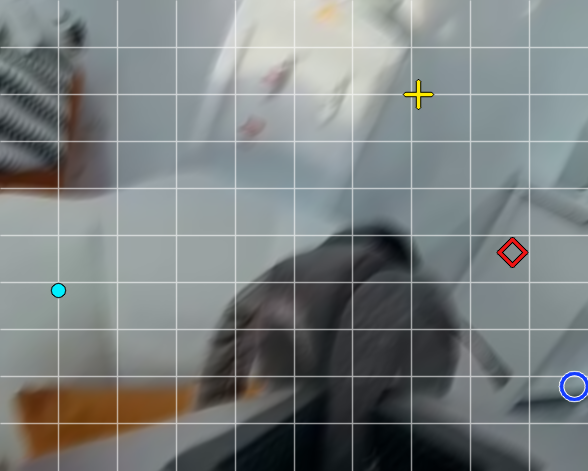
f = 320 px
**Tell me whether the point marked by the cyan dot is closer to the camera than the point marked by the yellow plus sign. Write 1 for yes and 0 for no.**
1

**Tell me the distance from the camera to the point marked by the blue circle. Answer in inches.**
About 36.3 inches.

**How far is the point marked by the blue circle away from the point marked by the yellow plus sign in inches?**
Around 49.7 inches, point to point.

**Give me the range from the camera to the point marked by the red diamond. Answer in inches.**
Looks like 38.1 inches.

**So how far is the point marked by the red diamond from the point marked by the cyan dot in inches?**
Roughly 47.4 inches in a straight line.

